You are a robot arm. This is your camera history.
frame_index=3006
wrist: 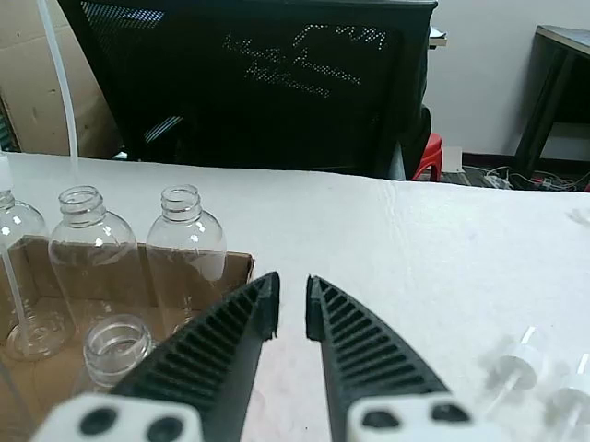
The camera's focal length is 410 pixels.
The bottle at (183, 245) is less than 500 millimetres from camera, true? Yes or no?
yes
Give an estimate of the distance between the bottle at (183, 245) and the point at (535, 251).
325 millimetres
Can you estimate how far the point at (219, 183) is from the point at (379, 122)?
277 millimetres
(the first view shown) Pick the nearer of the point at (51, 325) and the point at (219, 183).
the point at (51, 325)
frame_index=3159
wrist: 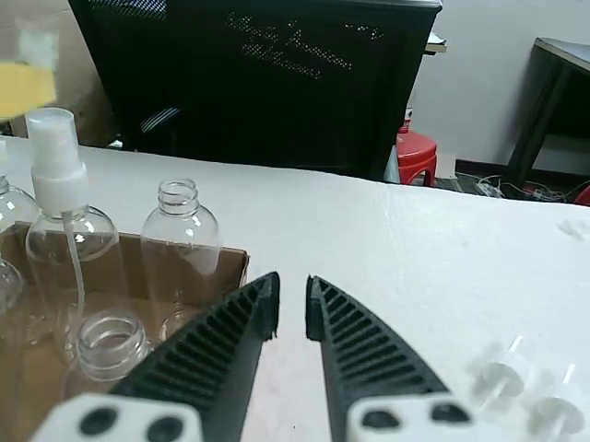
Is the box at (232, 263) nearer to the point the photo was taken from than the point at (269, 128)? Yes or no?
yes
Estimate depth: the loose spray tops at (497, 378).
286 millimetres
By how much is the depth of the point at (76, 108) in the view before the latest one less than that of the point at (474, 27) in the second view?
637 millimetres
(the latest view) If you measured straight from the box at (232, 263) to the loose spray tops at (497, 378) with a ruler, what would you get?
198 millimetres
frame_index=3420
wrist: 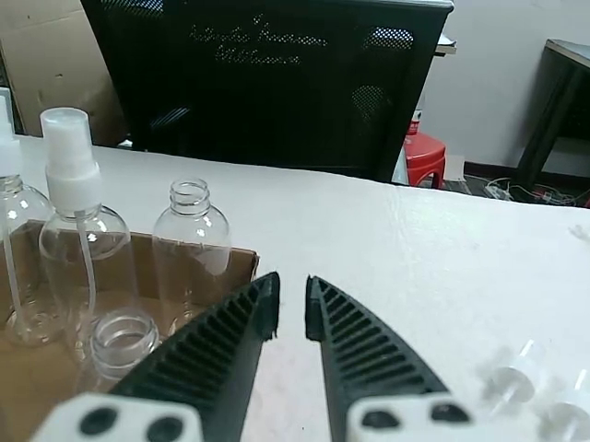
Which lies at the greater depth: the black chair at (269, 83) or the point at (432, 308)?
the black chair at (269, 83)
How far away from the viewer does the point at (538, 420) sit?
264 millimetres
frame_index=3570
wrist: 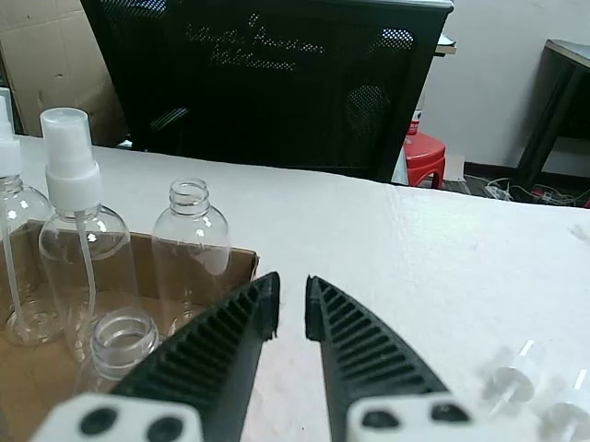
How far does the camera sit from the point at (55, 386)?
261 millimetres
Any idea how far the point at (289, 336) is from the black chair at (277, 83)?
397 millimetres
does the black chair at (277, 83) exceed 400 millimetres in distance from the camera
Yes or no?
yes
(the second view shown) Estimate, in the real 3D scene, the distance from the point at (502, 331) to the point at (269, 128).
443 millimetres
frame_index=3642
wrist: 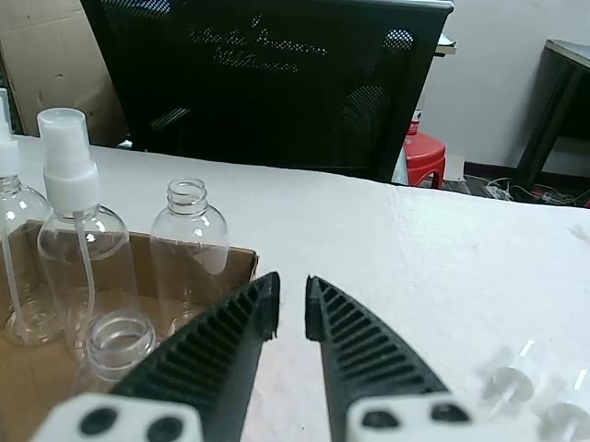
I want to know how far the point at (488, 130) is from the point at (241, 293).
2460 millimetres
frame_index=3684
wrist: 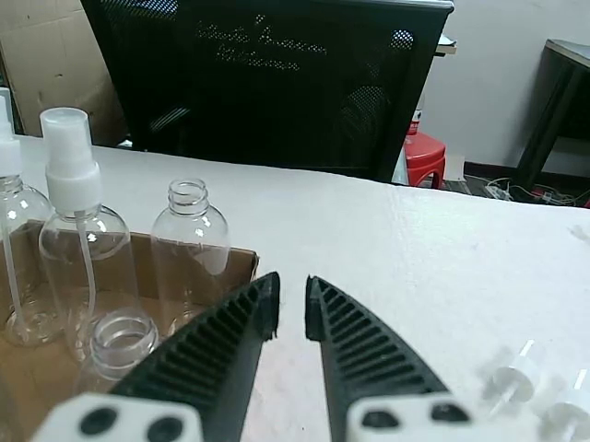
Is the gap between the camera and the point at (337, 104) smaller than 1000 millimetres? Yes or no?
yes
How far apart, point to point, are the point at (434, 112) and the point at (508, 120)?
387 millimetres
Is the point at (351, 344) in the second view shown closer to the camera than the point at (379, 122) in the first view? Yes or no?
yes
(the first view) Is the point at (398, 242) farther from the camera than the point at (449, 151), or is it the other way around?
the point at (449, 151)
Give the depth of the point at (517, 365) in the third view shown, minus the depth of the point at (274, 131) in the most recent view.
-349 millimetres
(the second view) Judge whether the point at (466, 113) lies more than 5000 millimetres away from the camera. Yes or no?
no
